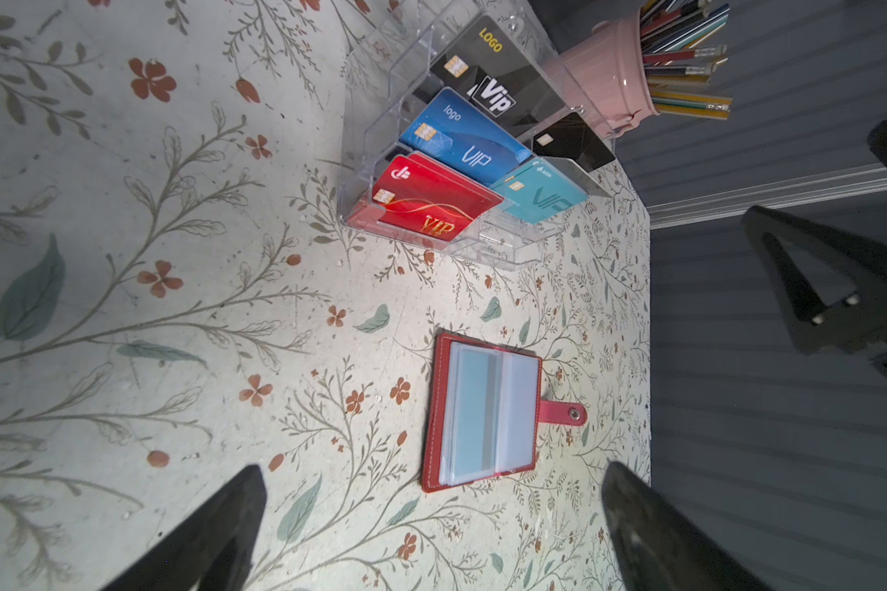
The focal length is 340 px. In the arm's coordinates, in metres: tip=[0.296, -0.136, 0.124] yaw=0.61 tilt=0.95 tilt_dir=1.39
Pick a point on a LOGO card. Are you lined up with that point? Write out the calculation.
LOGO card: pixel (453, 132)
Where the gripper would land if it went straight down: (269, 421)
Error right in the picture ≈ 0.065 m
Error up in the picture ≈ 0.145 m
Picture right, in the arm's axes = (cos(yaw), sin(yaw)) = (cos(0.61), sin(0.61)) = (0.820, 0.573)
Picture up, in the arm's axes = (-sin(yaw), cos(yaw)) = (-0.573, 0.820)
Move = error right × picture right + error up × picture up = 0.065 × (0.820, 0.573) + 0.145 × (-0.573, 0.820) = (-0.030, 0.156) m
Target = tip + move = (0.296, -0.136) + (-0.030, 0.156) = (0.266, 0.020) m
Distance to move = √((-0.030)² + 0.156²) = 0.159 m
Lined up (within 0.02 m)? 0.159 ≥ 0.02, so no
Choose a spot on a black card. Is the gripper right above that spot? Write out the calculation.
Black card: pixel (483, 67)
Where the gripper would land if it went straight down: (269, 421)
Error right in the picture ≈ 0.063 m
Error up in the picture ≈ 0.169 m
Picture right, in the arm's axes = (cos(yaw), sin(yaw)) = (cos(0.61), sin(0.61)) = (0.820, 0.573)
Picture up, in the arm's axes = (-sin(yaw), cos(yaw)) = (-0.573, 0.820)
Move = error right × picture right + error up × picture up = 0.063 × (0.820, 0.573) + 0.169 × (-0.573, 0.820) = (-0.045, 0.175) m
Target = tip + move = (0.296, -0.136) + (-0.045, 0.175) = (0.251, 0.039) m
Distance to move = √((-0.045)² + 0.175²) = 0.181 m
Lined up (within 0.02 m)? 0.181 ≥ 0.02, so no
